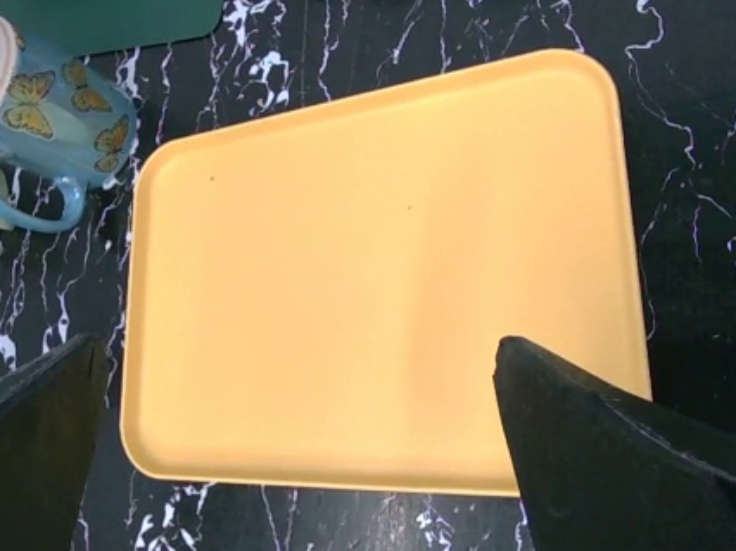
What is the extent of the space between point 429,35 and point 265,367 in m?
0.218

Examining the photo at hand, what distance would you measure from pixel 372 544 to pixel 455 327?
0.398 ft

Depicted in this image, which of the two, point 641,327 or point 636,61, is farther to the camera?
point 636,61

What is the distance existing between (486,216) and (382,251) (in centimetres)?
6.0

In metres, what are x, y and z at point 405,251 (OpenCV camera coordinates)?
(0.020, -0.013, 0.376)

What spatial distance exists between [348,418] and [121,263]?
207 millimetres

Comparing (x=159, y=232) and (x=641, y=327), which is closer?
(x=641, y=327)

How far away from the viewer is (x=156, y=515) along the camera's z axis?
0.413 m

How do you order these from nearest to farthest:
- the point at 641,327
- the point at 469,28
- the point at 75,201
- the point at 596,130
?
the point at 641,327 → the point at 596,130 → the point at 469,28 → the point at 75,201

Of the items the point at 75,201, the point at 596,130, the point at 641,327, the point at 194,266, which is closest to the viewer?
the point at 641,327

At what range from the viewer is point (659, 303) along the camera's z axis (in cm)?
32.4

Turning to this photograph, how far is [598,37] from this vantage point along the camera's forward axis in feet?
1.179

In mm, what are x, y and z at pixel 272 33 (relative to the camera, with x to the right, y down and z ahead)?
(-65, -163, 448)

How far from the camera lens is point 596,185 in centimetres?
34.1

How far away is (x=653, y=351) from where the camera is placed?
1.054 ft

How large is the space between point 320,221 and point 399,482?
154 mm

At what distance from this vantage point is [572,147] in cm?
35.0

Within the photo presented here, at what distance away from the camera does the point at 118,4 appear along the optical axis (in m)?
0.516

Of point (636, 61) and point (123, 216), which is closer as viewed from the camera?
point (636, 61)

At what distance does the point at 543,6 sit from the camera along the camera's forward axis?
374 millimetres

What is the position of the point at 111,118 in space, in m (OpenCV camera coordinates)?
(-0.180, -0.111, 0.459)

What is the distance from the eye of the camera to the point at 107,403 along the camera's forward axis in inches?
17.56

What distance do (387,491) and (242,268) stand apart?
6.25 inches
